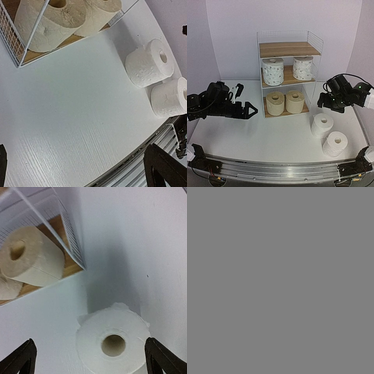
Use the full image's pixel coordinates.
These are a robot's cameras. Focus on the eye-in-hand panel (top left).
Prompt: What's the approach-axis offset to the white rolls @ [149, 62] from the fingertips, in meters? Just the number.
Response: 0.291

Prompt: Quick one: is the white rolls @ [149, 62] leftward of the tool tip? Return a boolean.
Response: False

